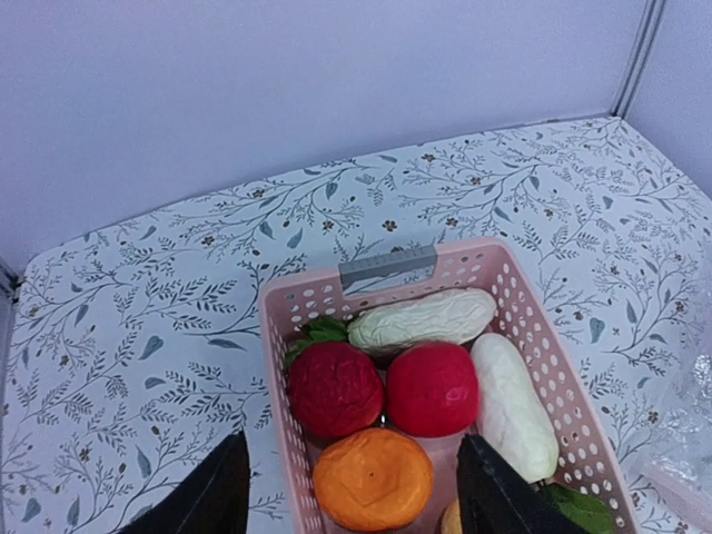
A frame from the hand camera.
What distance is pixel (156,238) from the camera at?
Its depth is about 43.0 centimetres.

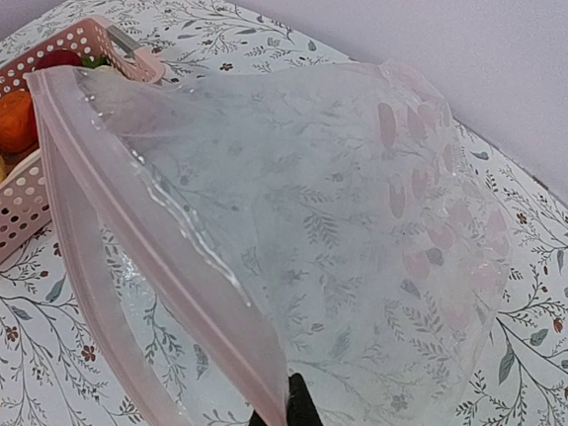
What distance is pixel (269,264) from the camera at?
Its depth is about 27.7 centimetres.

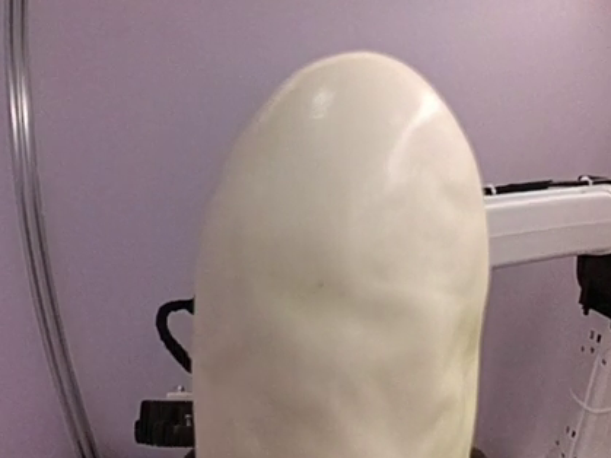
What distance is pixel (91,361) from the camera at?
Its depth is about 78.3 centimetres.

